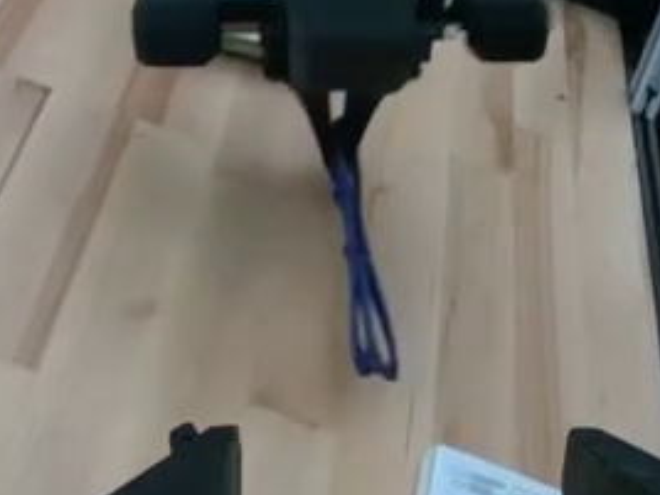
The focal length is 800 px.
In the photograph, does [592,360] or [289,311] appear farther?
[592,360]

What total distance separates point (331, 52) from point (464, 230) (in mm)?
179

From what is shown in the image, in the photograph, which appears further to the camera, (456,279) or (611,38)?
(611,38)

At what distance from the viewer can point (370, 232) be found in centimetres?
43.1

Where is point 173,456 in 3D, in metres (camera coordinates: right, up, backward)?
(-0.019, -0.025, -0.093)

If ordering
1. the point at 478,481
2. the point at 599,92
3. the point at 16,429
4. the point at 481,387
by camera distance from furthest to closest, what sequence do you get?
the point at 599,92, the point at 481,387, the point at 478,481, the point at 16,429

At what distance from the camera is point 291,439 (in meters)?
0.34

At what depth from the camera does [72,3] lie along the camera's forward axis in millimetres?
452

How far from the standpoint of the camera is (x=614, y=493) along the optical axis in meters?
0.09

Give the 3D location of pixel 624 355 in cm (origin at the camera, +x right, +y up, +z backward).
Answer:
(16.5, -6.1, -44.2)

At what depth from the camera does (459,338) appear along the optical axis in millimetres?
409

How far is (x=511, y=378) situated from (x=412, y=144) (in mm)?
156

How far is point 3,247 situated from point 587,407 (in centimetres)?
29.6

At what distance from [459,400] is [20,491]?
20.4cm

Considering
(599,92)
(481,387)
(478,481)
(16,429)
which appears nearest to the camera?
(16,429)

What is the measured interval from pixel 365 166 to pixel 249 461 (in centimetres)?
19.4

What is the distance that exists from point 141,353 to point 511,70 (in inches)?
13.54

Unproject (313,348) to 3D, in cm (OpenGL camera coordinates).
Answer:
(-0.7, -4.8, -37.6)

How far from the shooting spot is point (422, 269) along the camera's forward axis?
1.404 ft

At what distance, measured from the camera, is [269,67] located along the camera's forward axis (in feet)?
1.23

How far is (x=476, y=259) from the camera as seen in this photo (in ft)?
1.46

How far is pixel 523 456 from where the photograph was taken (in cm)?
38.0

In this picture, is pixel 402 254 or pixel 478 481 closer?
pixel 478 481
